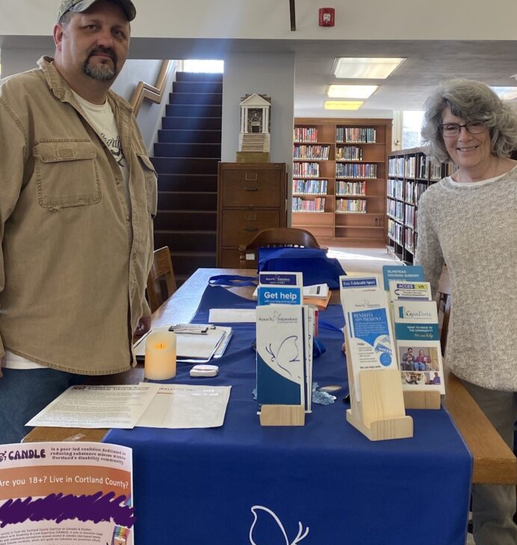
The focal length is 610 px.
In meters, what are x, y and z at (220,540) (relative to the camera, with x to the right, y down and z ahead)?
(-0.07, 0.48, 1.11)

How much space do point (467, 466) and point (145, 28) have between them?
428 centimetres

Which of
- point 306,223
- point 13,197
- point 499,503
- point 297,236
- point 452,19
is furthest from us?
point 306,223

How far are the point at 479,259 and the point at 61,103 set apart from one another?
3.42 ft

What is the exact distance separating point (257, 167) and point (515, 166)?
3.46 m

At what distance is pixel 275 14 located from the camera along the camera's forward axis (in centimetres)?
450

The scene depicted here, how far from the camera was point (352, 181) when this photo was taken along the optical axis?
11.1 metres

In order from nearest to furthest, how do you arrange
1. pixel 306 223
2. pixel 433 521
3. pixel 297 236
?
pixel 433 521, pixel 297 236, pixel 306 223

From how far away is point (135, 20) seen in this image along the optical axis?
14.6 ft

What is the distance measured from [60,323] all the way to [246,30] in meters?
3.74

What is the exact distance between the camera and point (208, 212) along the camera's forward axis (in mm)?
6306

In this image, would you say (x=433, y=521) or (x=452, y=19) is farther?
(x=452, y=19)

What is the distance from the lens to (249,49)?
4988mm

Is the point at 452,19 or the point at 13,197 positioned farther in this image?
the point at 452,19

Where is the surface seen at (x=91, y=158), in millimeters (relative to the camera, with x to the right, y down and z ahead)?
(-374, -256, 1376)

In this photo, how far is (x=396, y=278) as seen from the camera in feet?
4.33

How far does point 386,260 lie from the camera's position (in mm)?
8980

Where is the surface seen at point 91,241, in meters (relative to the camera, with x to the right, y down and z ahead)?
(-0.37, -0.07, 1.34)

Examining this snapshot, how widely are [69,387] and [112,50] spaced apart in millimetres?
791

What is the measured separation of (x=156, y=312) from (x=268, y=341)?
1063mm

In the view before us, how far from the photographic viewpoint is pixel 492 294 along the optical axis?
4.73 feet

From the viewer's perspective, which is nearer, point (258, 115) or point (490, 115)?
point (490, 115)

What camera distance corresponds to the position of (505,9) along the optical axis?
14.3ft
